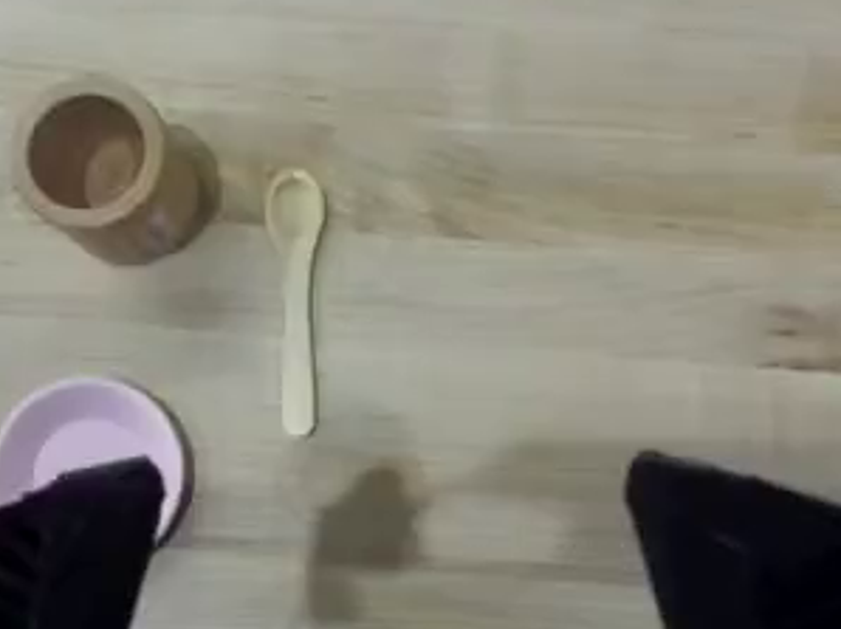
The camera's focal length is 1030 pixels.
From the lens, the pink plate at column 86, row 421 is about 42.0 cm away.
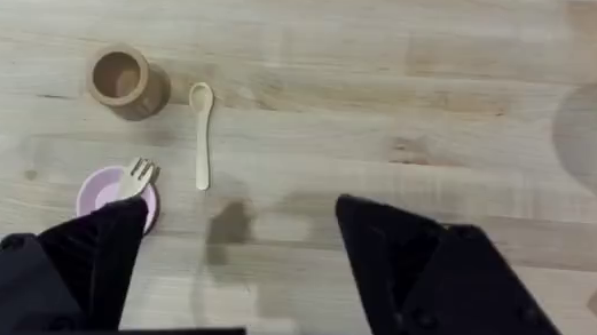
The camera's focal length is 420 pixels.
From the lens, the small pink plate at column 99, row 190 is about 42.1 cm away.
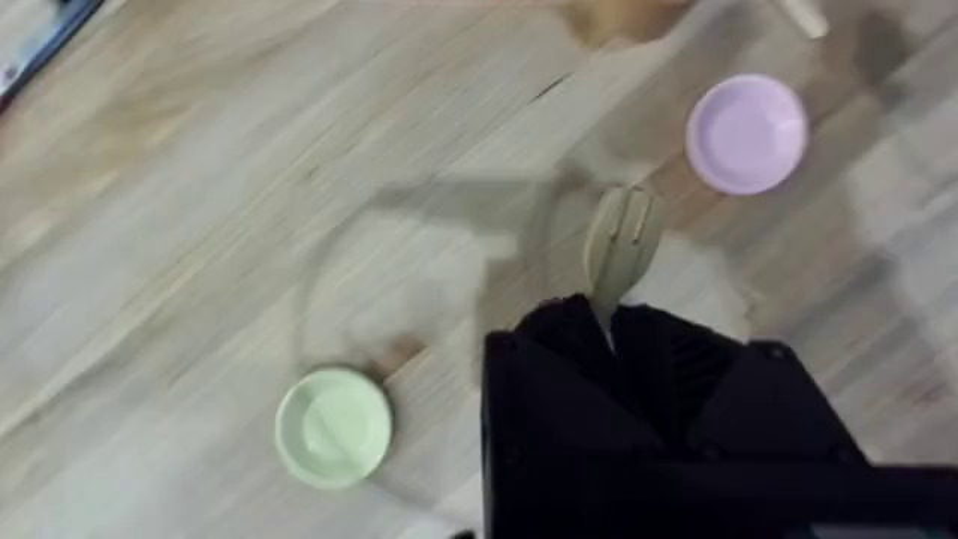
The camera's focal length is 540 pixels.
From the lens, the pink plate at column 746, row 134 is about 37.4 cm away.
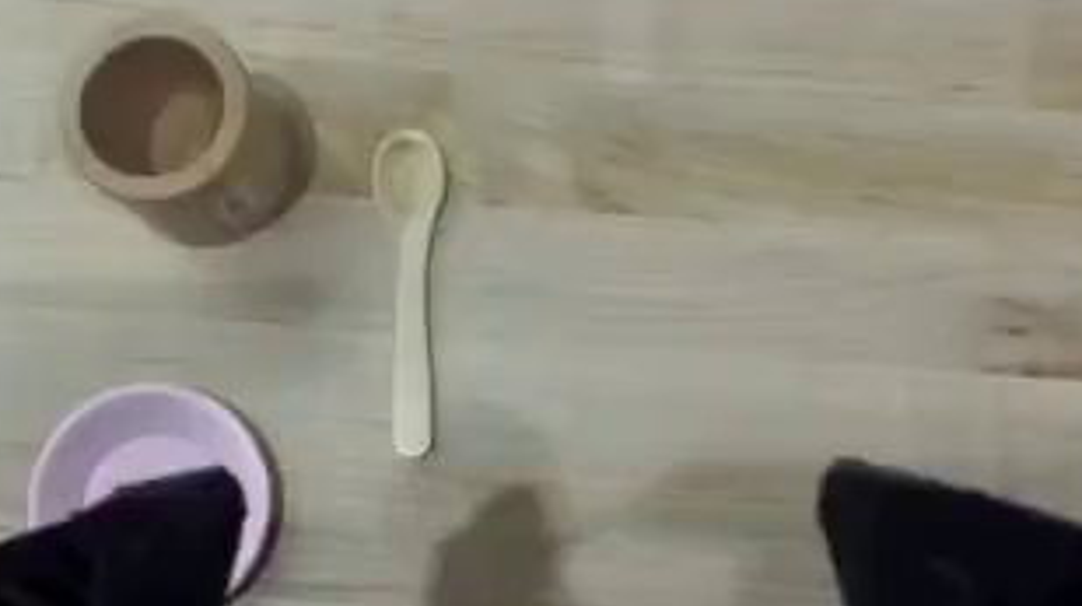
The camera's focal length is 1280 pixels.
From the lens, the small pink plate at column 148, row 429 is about 42.3 cm away.
